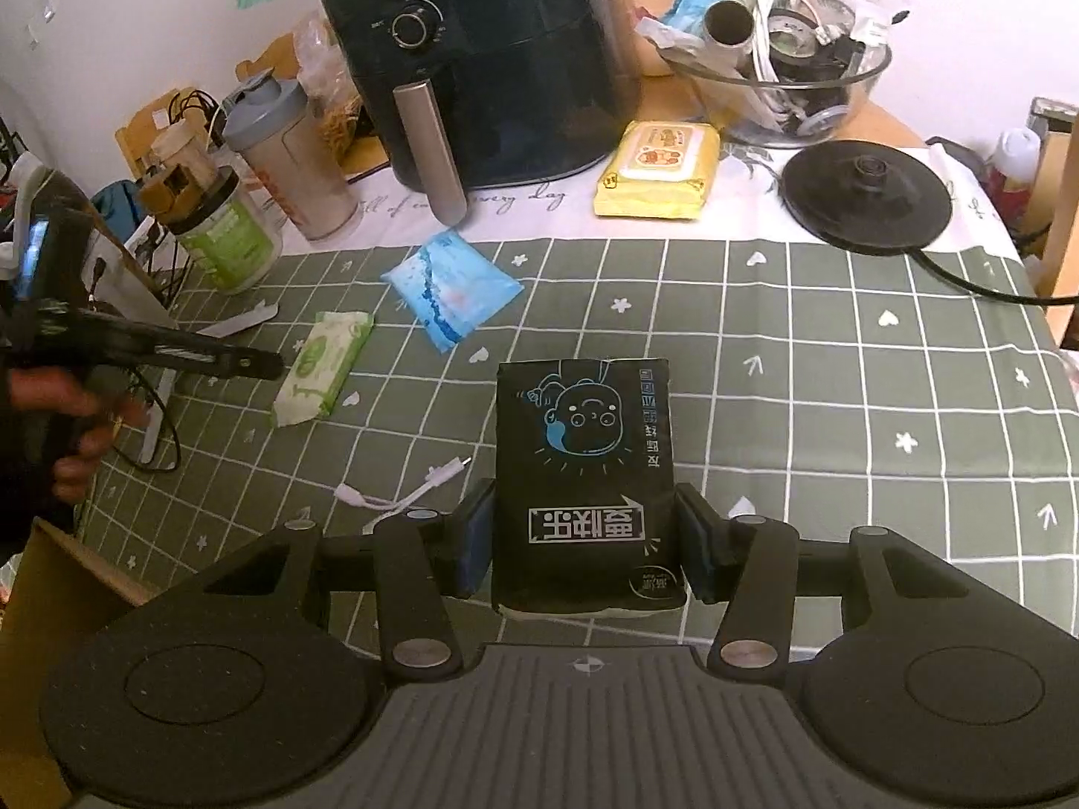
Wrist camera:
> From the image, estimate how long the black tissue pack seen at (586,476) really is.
6.4 centimeters
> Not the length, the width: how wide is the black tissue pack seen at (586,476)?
4.3 centimeters
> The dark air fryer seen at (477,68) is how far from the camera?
40.9 centimeters
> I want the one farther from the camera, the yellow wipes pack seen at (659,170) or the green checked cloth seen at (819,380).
the yellow wipes pack
